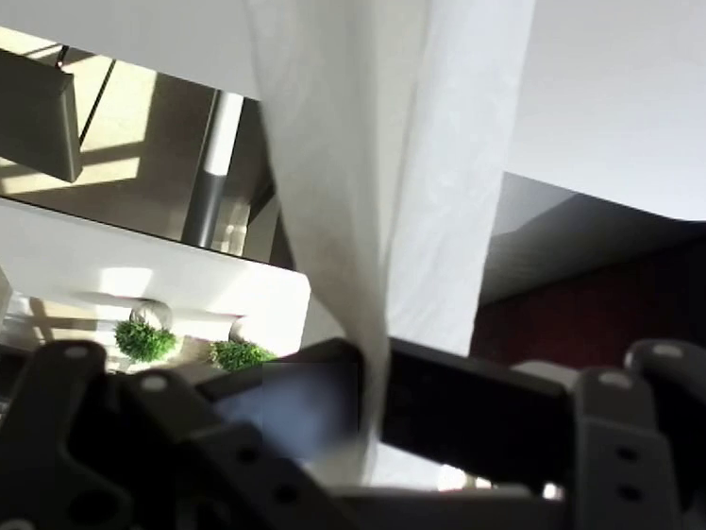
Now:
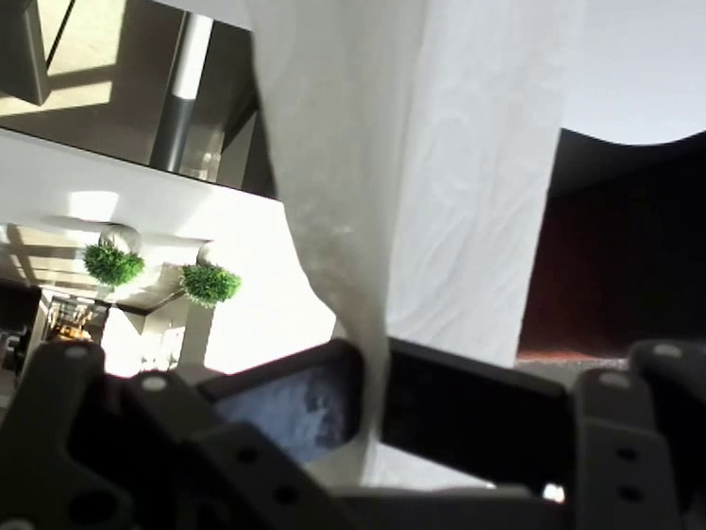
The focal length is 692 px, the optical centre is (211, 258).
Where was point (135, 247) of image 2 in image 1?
[167, 322]
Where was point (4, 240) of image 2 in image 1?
[27, 312]
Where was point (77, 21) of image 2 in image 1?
[109, 101]
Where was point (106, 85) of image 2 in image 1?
[133, 161]
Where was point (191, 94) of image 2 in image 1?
[222, 171]
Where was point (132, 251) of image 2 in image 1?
[164, 327]
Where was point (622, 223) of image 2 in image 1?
[669, 297]
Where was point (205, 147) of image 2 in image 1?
[228, 219]
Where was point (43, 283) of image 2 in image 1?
hidden
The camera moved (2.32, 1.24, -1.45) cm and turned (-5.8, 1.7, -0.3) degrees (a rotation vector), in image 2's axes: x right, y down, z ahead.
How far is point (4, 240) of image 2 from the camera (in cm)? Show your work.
In image 1: (27, 312)
Lens distortion: small
Without the rotation = (27, 312) rotated by (5.8, -1.7, 0.3) degrees = (5, 241)
Parallax in x = 5 − 4 = 1 px, too small to triangulate
Depth by eye ≈ 571.0 cm
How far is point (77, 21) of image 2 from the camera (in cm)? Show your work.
In image 1: (109, 101)
Lens distortion: small
Without the rotation = (109, 101) rotated by (5.8, -1.7, 0.3) degrees = (86, 24)
Parallax in x = 86 − 77 = 9 px, too small to triangulate
Depth by eye ≈ 219.8 cm
